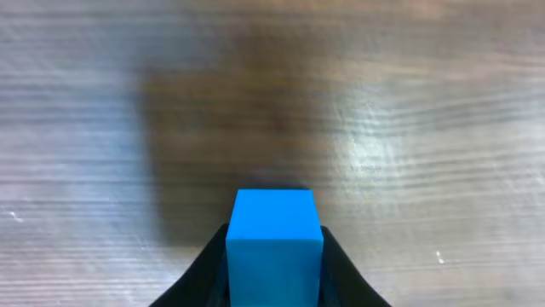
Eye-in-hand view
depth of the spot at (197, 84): 8.3 centimeters
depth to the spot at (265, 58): 8.1 centimeters
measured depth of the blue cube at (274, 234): 7.3 centimeters
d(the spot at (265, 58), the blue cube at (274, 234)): 5.0 centimeters
